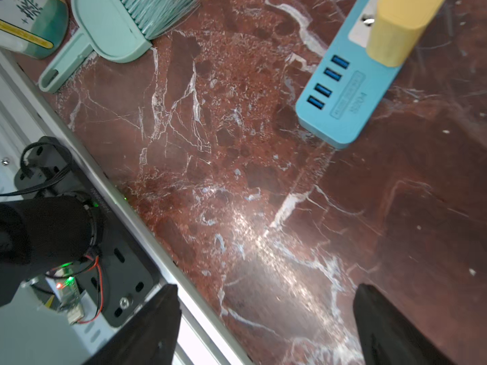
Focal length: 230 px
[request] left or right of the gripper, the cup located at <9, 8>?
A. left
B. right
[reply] A
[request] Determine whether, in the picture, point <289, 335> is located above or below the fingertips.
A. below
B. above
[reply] A
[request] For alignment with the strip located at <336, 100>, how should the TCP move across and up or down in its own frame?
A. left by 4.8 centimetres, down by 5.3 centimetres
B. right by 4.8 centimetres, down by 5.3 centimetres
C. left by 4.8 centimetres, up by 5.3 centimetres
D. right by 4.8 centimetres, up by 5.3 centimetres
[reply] D
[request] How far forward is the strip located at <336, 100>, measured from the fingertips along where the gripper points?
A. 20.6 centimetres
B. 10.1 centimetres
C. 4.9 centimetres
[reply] B
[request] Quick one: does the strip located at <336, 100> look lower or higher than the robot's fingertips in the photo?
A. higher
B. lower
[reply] A
